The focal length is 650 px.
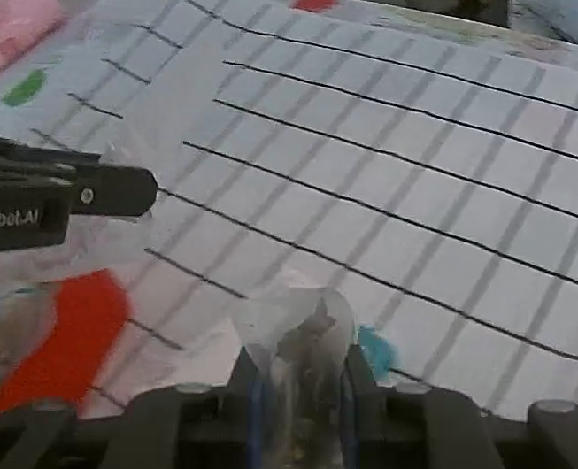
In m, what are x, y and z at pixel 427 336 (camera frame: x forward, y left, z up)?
(0.348, -0.075, -0.055)

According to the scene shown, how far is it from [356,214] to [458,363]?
0.411 ft

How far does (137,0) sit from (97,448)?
2.226 ft

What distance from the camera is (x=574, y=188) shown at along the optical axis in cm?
38.9

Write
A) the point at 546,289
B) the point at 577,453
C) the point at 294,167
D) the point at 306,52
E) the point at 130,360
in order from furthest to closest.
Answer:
the point at 306,52, the point at 294,167, the point at 130,360, the point at 546,289, the point at 577,453

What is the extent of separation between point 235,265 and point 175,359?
2.84 inches

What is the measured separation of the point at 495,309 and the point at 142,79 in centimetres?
37.6

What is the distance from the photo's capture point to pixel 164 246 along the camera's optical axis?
435 mm

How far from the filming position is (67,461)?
8.0 cm

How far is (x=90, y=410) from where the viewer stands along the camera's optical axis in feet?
1.183

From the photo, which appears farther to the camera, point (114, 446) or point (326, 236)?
point (326, 236)

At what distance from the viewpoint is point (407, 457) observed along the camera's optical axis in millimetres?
92

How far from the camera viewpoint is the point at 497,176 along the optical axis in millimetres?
412

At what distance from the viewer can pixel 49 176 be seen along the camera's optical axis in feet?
0.656

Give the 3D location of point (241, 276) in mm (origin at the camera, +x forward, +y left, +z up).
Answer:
(404, 29, -26)

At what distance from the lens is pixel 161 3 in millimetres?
668

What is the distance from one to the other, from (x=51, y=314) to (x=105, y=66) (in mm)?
323

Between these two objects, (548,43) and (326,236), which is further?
(548,43)

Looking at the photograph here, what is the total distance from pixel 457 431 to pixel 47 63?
2.148 ft

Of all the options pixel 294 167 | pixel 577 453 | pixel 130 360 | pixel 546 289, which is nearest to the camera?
pixel 577 453

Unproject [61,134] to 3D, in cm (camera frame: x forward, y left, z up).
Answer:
(54.5, 19.8, 8.5)

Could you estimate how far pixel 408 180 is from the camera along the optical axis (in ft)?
1.399
